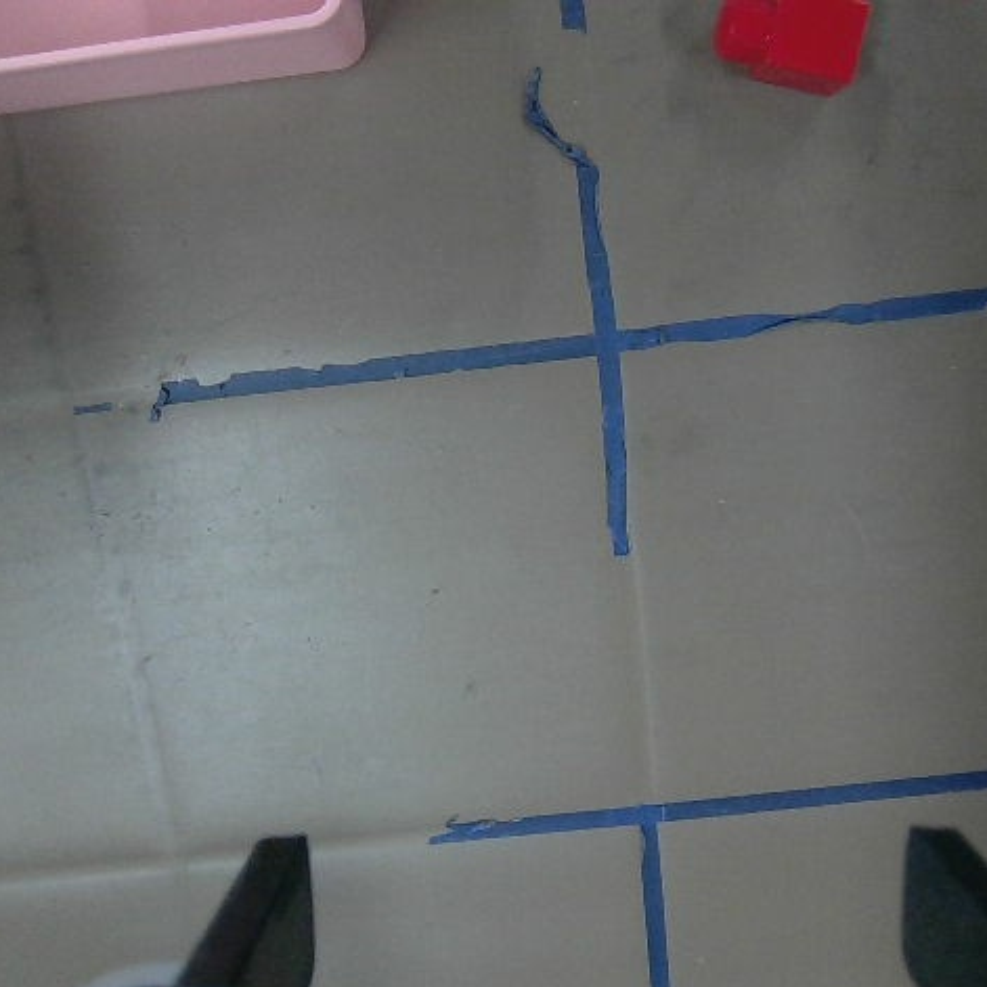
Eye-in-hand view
Input: How far past the fingertips, in the pointing direction, is the red block?
Output: About 25.7 cm.
